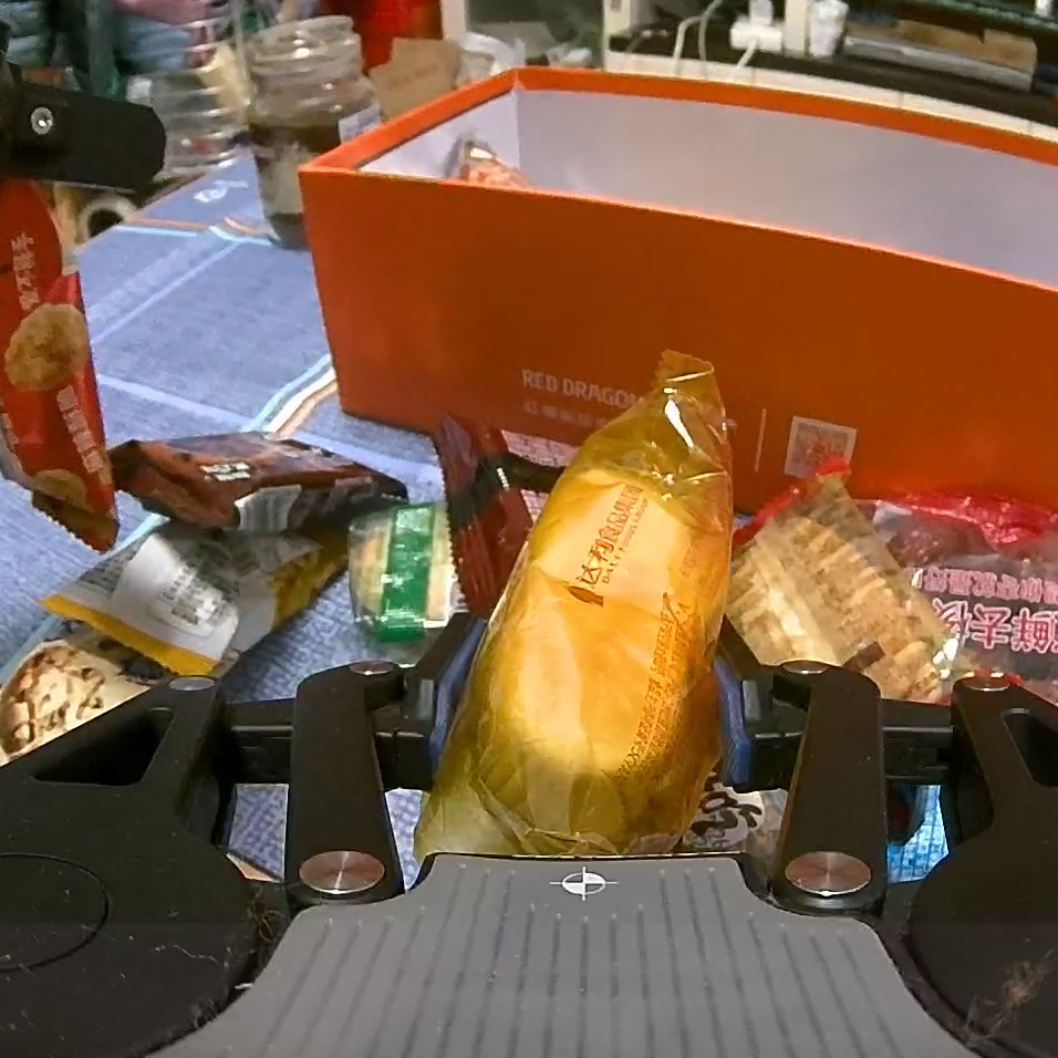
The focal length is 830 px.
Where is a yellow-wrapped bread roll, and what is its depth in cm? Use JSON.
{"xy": [585, 726], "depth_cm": 10.3}
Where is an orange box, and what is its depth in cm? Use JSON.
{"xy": [930, 302], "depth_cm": 20.5}
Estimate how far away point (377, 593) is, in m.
0.222
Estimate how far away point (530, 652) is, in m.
0.110
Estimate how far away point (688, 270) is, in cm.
22.8
